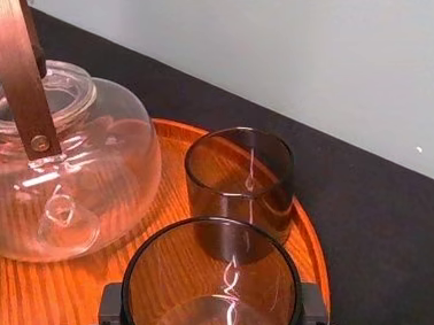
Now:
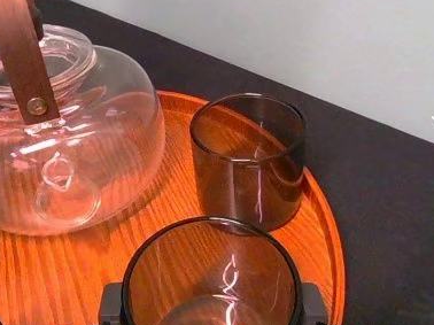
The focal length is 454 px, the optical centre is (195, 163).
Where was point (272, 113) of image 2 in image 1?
[264, 143]
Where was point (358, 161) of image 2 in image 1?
[346, 189]
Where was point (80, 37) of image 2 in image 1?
[80, 72]
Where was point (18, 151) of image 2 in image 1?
[22, 183]
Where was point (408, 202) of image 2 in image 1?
[392, 231]
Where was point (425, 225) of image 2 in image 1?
[408, 254]
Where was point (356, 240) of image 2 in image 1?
[342, 268]
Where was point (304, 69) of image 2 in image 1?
[296, 98]
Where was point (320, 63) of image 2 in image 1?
[311, 93]
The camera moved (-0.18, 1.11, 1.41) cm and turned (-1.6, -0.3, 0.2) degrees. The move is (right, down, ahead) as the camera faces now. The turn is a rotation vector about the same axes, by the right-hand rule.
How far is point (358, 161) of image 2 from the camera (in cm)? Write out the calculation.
In image 1: (346, 189)
Lens distortion: small
Corrected for the turn = (346, 189) rotated by (1.6, 0.3, -0.2) degrees = (349, 176)
Disparity in y = 176 − 161 = 15 px
Pixels from centre = 176 − 163 = 13 px
Depth = (focal length × move down − pixels from centre × move ahead) ÷ disparity = (454 × 1.11 − 13 × 1.41) ÷ 15 = (503.94 − 18.33) ÷ 15 = 485.61 ÷ 15 = 32.4 cm
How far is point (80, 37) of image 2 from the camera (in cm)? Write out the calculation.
In image 1: (80, 72)
Lens distortion: small
Corrected for the turn = (80, 72) rotated by (1.6, 0.3, -0.2) degrees = (82, 59)
Disparity in y = 59 − 37 = 22 px
Pixels from centre = 59 − 163 = -104 px
Depth = (focal length × move down − pixels from centre × move ahead) ÷ disparity = (454 × 1.11 − (-104) × 1.41) ÷ 22 = (503.94 − (-146.64)) ÷ 22 = 650.58 ÷ 22 = 29.6 cm
